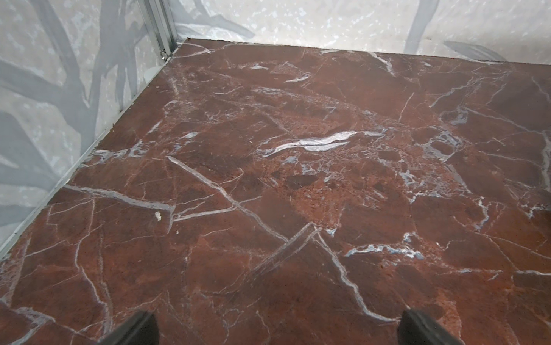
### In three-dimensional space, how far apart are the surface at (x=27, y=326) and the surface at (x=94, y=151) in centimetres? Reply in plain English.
Just about 14.6 centimeters.

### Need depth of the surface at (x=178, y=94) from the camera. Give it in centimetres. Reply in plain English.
It's about 30.8 centimeters away.

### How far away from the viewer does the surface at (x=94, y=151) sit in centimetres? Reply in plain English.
I'd say 25.1 centimeters.

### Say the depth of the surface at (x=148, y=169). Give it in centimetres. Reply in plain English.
Around 23.5 centimeters.

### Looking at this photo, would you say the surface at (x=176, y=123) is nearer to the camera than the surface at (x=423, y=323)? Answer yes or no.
No

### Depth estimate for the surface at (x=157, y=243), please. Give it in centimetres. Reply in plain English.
Maybe 19.0 centimeters.

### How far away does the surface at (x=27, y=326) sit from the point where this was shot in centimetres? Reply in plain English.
It's roughly 15.7 centimeters from the lens.

